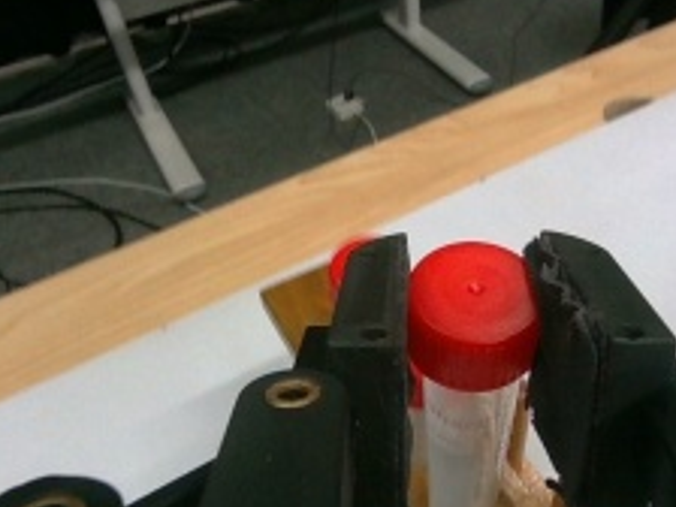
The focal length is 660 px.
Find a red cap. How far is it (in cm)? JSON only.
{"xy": [475, 318], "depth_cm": 8.9}
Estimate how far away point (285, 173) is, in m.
1.435
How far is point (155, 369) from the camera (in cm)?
31.1
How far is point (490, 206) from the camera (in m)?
0.380
